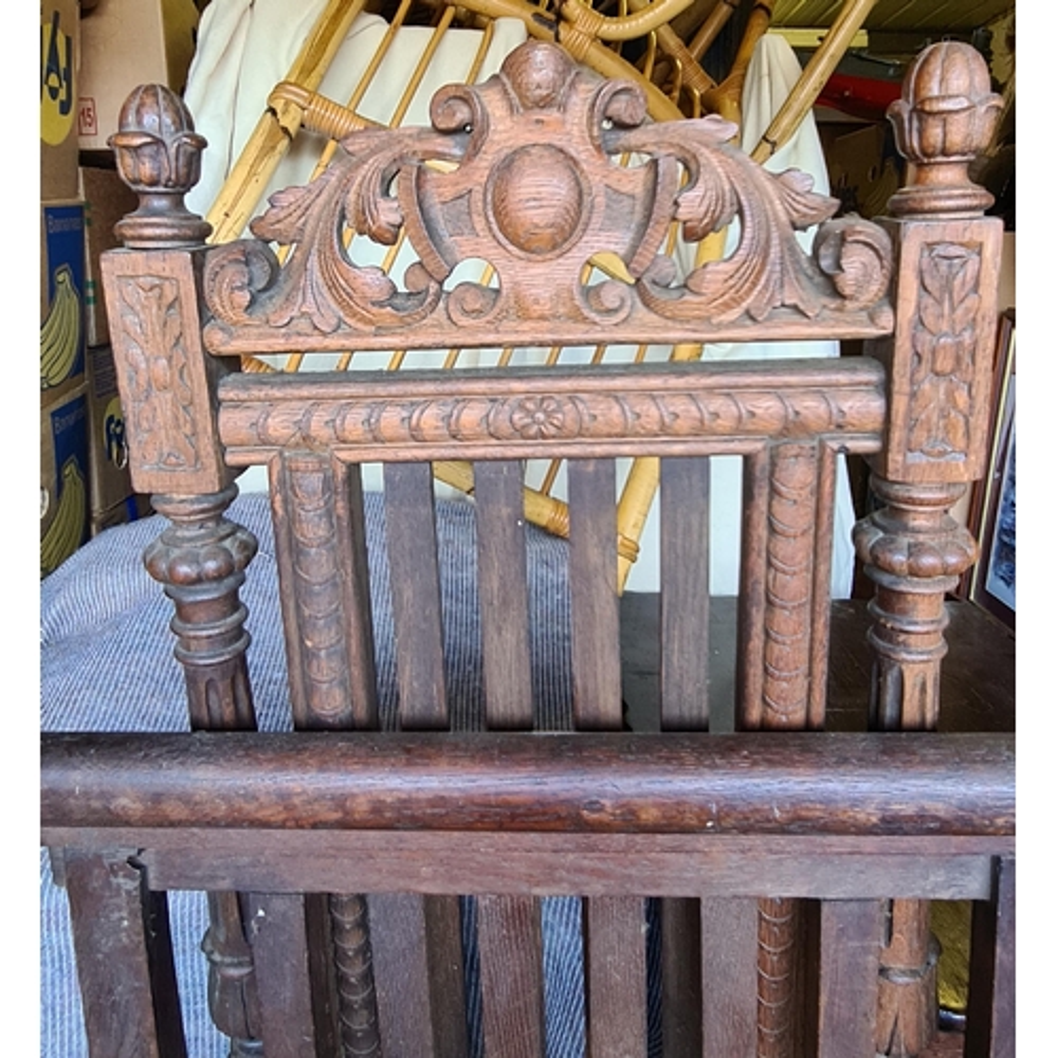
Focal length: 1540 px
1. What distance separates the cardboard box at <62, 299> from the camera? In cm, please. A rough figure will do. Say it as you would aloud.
one hundred eighty-four centimetres
